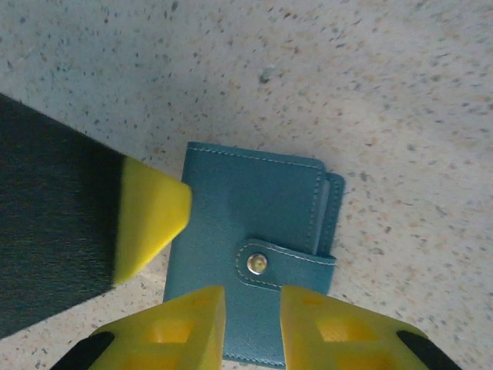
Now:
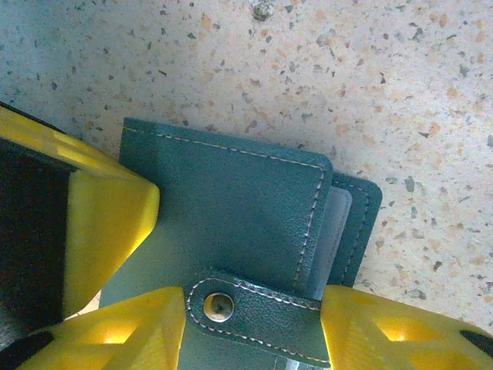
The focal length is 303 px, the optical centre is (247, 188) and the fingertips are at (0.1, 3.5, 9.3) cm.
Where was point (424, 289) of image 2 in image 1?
[381, 247]
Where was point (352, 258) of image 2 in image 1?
[331, 227]
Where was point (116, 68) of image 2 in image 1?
[175, 113]
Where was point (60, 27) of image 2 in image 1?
[141, 91]
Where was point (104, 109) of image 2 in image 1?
[167, 139]
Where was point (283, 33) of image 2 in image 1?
[278, 89]
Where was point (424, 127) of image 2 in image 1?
[368, 140]
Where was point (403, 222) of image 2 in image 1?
[362, 201]
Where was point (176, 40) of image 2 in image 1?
[213, 96]
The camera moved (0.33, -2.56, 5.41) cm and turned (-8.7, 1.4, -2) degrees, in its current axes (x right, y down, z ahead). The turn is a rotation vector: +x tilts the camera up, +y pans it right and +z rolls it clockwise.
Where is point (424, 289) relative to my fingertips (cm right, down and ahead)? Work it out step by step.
Same point in image 1: (381, 247)
Lens distortion: small
With the camera's turn undone = (381, 247) rotated by (8.7, -1.4, 2) degrees = (369, 204)
Shift in y = 204 − 289 = -85 px
Pixels from centre = 204 − 188 = 16 px
Depth = (focal length × move down − pixels from centre × move ahead) / shift = (303 × (-2.56) − 16 × 5.41) / (-85) = (-775.68 − 86.56) / (-85) = -862.24 / (-85) = 10.1 cm
Right of the camera = (x − centre x) × depth / focal length = (424 − 247) × 10.1 / 303 = 5.9 cm
Down from the camera = (y − centre y) × depth / focal length = (289 − 188) × 10.1 / 303 = 3.4 cm
Offset = (right, down, depth) − fingertips = (5.9, 3.4, 10.1) − (0.1, 3.5, 9.3) = (5.8, -0.1, 0.8) cm
Between the fingers? no
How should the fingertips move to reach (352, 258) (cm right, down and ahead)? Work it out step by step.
Same point in image 1: (331, 227)
Lens distortion: small
With the camera's turn undone = (331, 227) rotated by (8.7, -1.4, 2) degrees = (322, 183)
Shift in y = 183 − 258 = -75 px
Pixels from centre = 183 − 188 = -5 px
Depth = (focal length × move down − pixels from centre × move ahead) / shift = (303 × (-2.56) − (-5) × 5.41) / (-75) = (-775.68 − (-27.05)) / (-75) = -748.63 / (-75) = 10.0 cm
Right of the camera = (x − centre x) × depth / focal length = (352 − 247) × 10.0 / 303 = 3.5 cm
Down from the camera = (y − centre y) × depth / focal length = (258 − 188) × 10.0 / 303 = 2.3 cm
Offset = (right, down, depth) − fingertips = (3.5, 2.3, 10.0) − (0.1, 3.5, 9.3) = (3.4, -1.2, 0.7) cm
Between the fingers? maybe
